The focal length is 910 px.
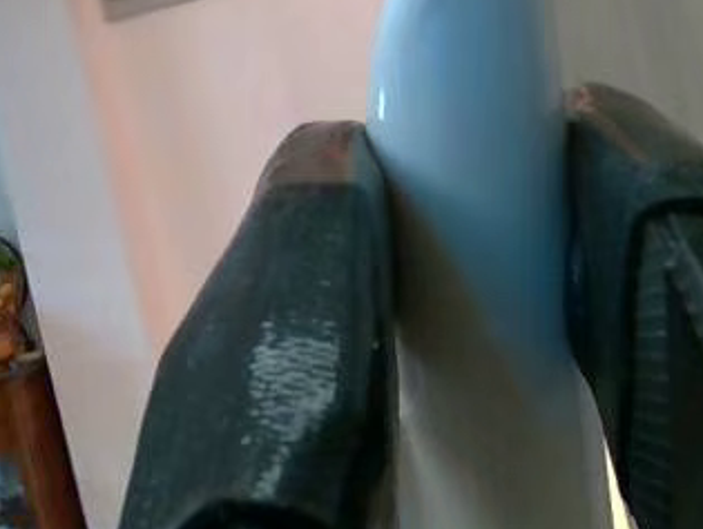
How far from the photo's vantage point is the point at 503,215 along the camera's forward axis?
82 mm

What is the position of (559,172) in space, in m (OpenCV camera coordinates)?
(0.019, -0.009, 0.083)

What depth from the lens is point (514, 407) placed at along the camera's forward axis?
3.56 inches

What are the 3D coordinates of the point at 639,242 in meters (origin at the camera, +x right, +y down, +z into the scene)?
(0.023, -0.002, 0.070)

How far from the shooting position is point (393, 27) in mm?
78

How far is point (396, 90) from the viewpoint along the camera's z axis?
0.082 metres

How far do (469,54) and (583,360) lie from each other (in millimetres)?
31

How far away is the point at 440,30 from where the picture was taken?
7.7 cm

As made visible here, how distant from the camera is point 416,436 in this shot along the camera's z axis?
0.095m

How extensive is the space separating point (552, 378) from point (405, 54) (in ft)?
0.114

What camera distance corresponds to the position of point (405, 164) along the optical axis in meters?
0.081

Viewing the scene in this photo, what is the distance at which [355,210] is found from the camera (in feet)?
0.231

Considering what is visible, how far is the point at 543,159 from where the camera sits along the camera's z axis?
0.081 m

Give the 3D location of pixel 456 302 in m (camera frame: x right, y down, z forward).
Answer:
(0.010, 0.003, 0.086)
